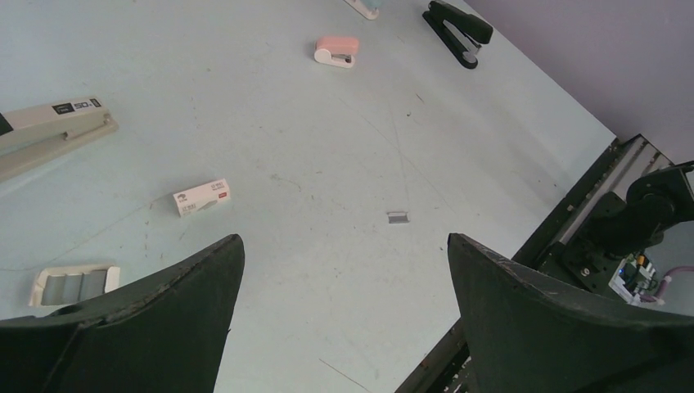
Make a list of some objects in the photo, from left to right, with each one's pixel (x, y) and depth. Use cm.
1. beige stapler: [31, 137], 33.5 cm
2. small white box: [69, 285], 31.2 cm
3. small white box: [202, 197], 36.2 cm
4. pink mini stapler: [340, 51], 52.9 cm
5. black stapler: [475, 32], 60.4 cm

